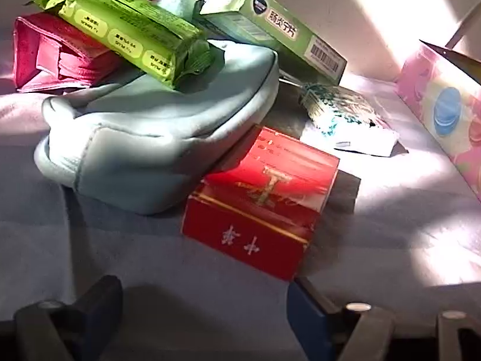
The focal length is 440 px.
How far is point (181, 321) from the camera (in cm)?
16.2
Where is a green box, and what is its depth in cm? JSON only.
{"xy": [272, 29], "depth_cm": 31.6}
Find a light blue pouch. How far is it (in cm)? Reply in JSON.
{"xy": [154, 134], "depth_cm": 18.6}
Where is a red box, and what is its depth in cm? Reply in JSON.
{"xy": [261, 200], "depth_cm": 19.6}
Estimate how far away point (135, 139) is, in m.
0.184
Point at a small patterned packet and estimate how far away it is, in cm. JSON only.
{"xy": [348, 117], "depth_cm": 29.4}
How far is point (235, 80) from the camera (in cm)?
29.6
